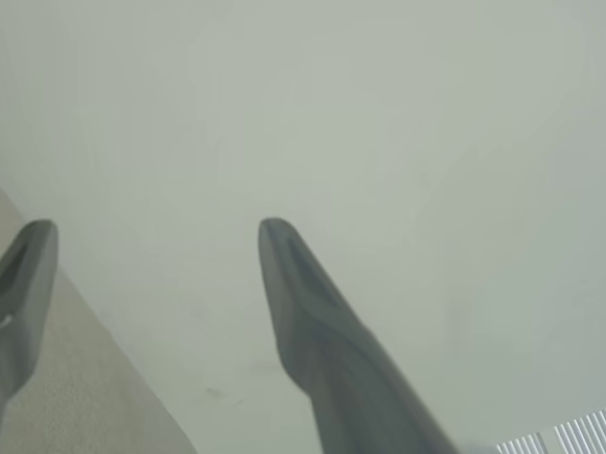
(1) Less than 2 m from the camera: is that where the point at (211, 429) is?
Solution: Yes
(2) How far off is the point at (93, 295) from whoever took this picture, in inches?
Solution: 27.9 in
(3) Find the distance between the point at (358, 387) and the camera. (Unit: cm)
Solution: 7.4 cm
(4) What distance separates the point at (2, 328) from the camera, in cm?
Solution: 6.9 cm
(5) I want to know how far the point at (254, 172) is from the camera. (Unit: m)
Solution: 0.682 m
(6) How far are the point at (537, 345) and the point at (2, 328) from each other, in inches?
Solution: 46.3 in
